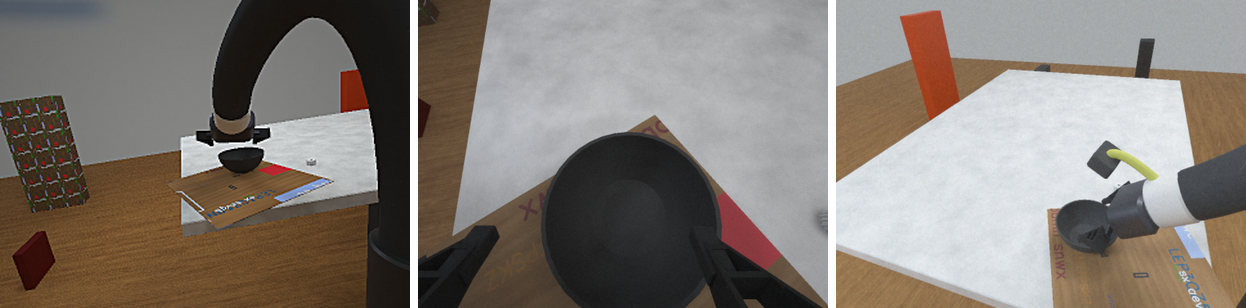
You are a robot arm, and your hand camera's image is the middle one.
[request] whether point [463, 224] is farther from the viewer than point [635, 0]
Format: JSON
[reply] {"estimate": false}
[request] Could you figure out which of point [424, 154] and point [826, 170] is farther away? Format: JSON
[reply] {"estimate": "point [424, 154]"}
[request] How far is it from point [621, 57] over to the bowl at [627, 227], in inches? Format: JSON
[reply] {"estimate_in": 8.4}
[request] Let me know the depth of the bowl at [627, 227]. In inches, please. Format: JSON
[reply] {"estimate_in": 6.4}
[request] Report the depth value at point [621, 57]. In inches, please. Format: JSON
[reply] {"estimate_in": 9.9}
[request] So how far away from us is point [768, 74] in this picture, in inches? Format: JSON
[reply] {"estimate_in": 9.1}
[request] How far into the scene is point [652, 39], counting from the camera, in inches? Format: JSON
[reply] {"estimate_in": 10.4}
